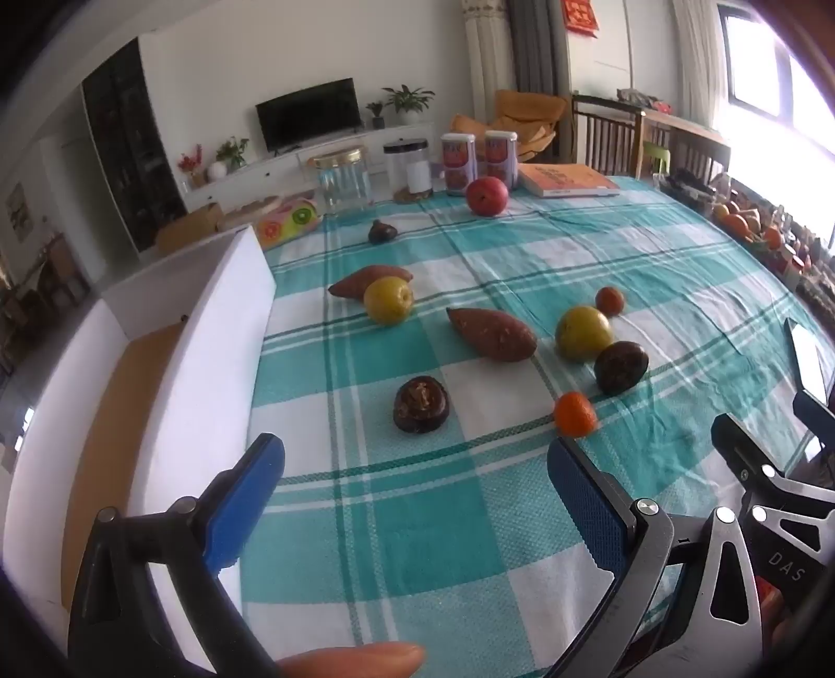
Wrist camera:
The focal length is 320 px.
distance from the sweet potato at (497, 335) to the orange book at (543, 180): 460 mm
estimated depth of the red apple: 445 mm
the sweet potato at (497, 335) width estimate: 39 mm
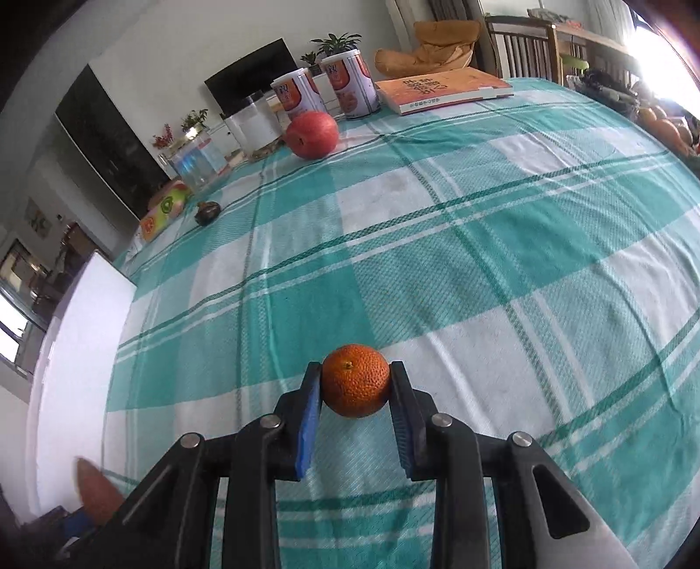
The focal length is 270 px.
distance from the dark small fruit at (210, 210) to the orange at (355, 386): 331 mm
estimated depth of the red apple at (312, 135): 277 mm
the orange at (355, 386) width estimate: 28 mm
